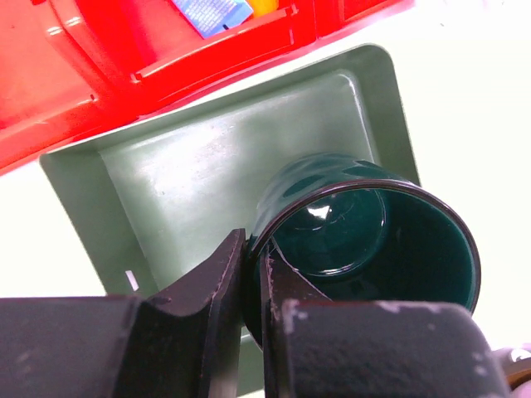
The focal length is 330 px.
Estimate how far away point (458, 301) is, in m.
0.125
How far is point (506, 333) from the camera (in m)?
0.274
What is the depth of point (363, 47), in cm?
17.3
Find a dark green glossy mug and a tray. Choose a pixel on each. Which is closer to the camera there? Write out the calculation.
Dark green glossy mug: at (362, 232), depth ~ 18.8 cm
Tray: at (152, 191), depth ~ 24.3 cm
Compare the depths: 18.8 < 24.3
Closer to the camera: dark green glossy mug
